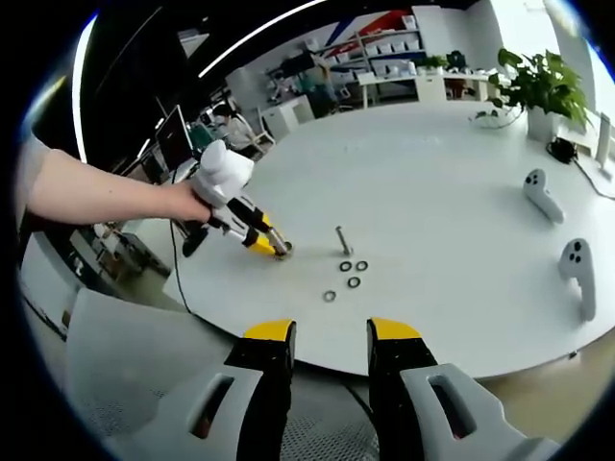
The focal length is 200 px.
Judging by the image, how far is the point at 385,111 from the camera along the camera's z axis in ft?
2.756

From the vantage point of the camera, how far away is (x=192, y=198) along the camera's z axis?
244 millimetres

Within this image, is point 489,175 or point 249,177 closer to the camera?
point 249,177

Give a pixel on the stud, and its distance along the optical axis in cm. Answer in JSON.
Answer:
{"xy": [343, 239], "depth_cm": 29.5}

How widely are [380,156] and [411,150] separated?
0.092 m

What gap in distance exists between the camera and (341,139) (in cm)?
70.2

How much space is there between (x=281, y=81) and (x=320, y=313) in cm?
473.3

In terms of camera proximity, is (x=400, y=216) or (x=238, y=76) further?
(x=238, y=76)

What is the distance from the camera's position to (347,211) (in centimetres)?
39.4

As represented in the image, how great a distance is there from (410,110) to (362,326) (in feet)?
3.054

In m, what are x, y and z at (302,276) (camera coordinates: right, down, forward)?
(-0.033, 0.072, 0.321)

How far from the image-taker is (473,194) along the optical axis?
1.005 feet

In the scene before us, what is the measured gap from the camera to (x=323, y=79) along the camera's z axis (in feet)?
12.523

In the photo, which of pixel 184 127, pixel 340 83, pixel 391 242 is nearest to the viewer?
pixel 391 242

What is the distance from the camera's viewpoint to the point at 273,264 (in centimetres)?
36.2

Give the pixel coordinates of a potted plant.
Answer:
(533, 85)

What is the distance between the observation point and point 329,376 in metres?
0.201

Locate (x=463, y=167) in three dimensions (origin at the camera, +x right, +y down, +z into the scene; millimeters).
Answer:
(321, -146, 368)

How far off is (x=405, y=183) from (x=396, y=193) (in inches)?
1.41
